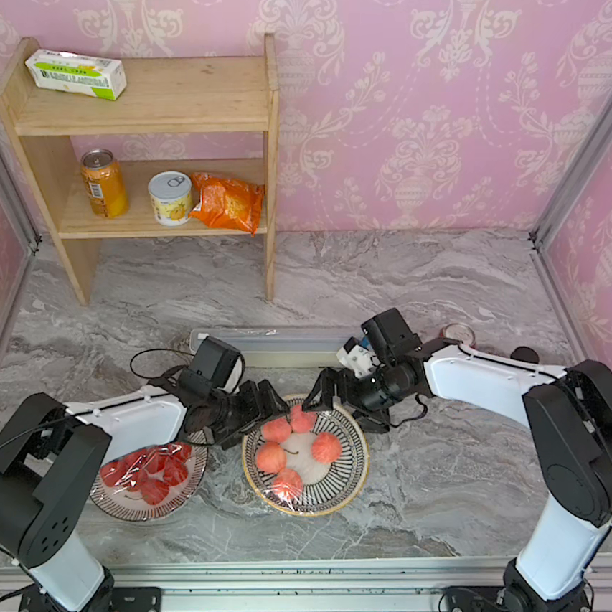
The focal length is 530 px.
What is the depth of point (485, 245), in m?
1.217
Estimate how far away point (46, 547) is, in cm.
47.4
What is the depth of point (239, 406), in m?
0.814
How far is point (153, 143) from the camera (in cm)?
107.3
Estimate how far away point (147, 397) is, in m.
0.638
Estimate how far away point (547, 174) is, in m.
1.140
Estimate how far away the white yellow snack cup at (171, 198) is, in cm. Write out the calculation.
Edges: (171, 170), (171, 226)
Physical size ≈ 9.9 cm
Size in pixels = 226 - 170 = 56 px
Distance = focal length · physical size / size in pixels = 530 · 9.9 / 56 = 93.7 cm
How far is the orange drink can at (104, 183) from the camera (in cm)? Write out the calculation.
Edges: (100, 148), (109, 218)
Physical size ≈ 11.9 cm
Size in pixels = √((109 - 100)² + (218 - 148)²) = 71 px
Distance = focal length · physical size / size in pixels = 530 · 11.9 / 71 = 88.8 cm
